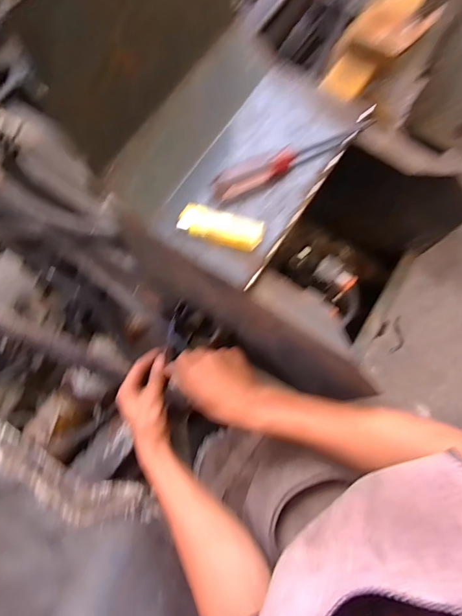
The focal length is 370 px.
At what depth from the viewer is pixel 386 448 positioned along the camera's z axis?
35.5 cm

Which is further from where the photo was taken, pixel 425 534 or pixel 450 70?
pixel 450 70

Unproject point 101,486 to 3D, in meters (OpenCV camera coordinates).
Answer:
(-0.253, 0.347, 0.708)

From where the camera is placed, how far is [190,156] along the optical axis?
0.39 meters

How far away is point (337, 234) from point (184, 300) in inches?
12.80

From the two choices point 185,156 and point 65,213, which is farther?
point 65,213

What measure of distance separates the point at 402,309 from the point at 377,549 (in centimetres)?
146.8

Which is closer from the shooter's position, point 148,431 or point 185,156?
point 185,156

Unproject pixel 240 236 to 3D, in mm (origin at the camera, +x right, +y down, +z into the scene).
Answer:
(9, -68, 356)

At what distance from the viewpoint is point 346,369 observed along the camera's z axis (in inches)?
14.02

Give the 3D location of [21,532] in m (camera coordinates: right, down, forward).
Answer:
(-0.289, 0.309, 0.498)

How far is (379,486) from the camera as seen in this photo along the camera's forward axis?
12.02 inches

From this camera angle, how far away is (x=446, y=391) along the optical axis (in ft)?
4.92

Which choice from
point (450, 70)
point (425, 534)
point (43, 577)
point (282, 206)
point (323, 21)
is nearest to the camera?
point (425, 534)

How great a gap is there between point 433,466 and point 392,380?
1.37 m

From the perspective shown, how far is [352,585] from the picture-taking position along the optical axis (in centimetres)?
26.6

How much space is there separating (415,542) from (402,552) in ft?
0.05

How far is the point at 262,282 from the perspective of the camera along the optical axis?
360 mm

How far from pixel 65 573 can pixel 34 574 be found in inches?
1.72

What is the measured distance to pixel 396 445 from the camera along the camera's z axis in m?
0.35

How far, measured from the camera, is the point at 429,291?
5.326 feet

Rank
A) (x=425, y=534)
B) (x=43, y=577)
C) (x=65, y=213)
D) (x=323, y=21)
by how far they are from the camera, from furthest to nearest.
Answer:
(x=323, y=21)
(x=65, y=213)
(x=43, y=577)
(x=425, y=534)

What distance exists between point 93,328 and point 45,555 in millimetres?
691
